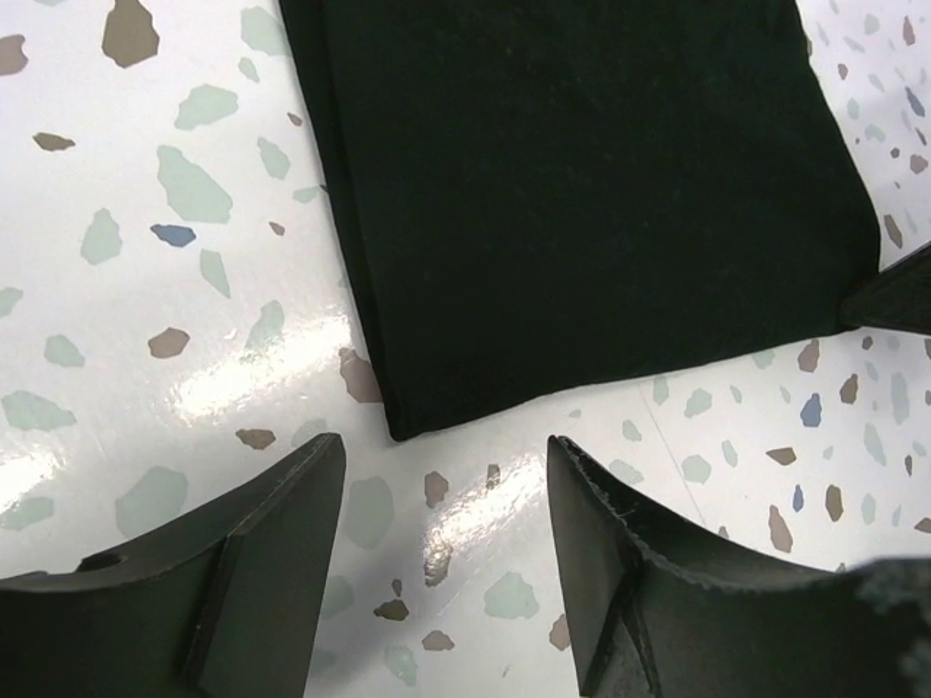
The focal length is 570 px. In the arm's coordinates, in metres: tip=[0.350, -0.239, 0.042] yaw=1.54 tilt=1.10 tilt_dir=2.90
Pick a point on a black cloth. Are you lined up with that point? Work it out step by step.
Black cloth: at (586, 192)
Where the gripper would land if it went straight down: (407, 452)
Gap right in the picture: about 0.067 m
Gap up in the picture: about 0.100 m
Picture right, in the arm's axes = (cos(yaw), sin(yaw)) = (cos(1.54), sin(1.54)) = (0.031, 1.000)
Picture up, in the arm's axes = (-sin(yaw), cos(yaw)) = (-1.000, 0.031)
Move = gap right * picture right + gap up * picture up = 0.067 * (0.031, 1.000) + 0.100 * (-1.000, 0.031) = (-0.098, 0.070) m
Target = tip + move = (0.350, -0.239) + (-0.098, 0.070) = (0.252, -0.169) m
Distance to move = sqrt((-0.098)^2 + 0.070^2) = 0.120 m
Lined up (within 0.02 m)? 0.120 >= 0.02, so no
